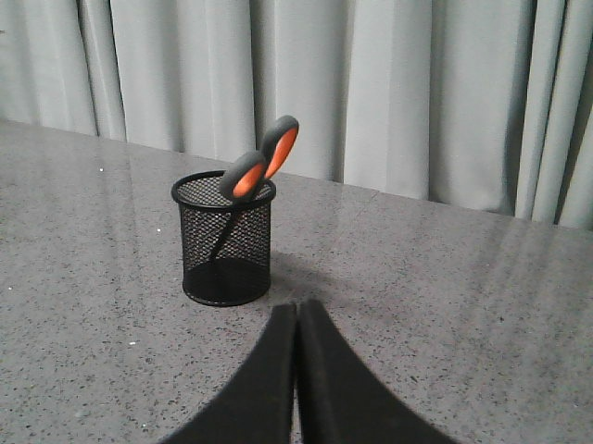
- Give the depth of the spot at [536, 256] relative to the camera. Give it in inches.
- Maybe 20.1 in.
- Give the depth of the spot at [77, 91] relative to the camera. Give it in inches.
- Maybe 33.4 in.
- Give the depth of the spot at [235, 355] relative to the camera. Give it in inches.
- Maybe 13.4 in.
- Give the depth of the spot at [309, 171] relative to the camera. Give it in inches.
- Maybe 29.1 in.
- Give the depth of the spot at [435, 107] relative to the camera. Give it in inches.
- Maybe 25.4 in.
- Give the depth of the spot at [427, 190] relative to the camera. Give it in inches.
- Maybe 26.9 in.
